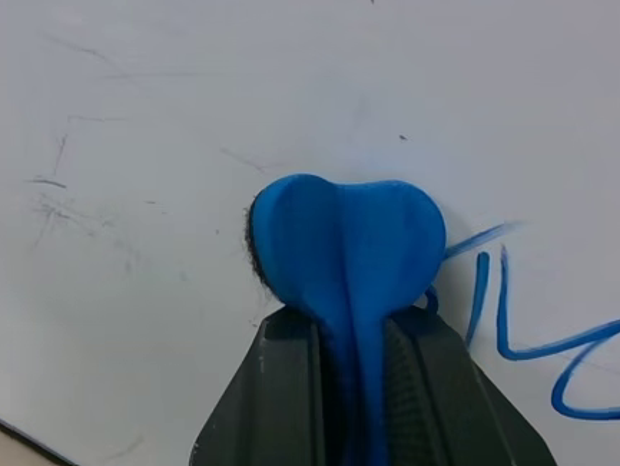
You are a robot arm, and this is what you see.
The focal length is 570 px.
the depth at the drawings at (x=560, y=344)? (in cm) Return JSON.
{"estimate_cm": 10.2}
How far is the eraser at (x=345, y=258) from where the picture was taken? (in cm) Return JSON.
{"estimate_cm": 9.2}
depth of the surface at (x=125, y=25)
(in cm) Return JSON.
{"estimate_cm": 11.2}
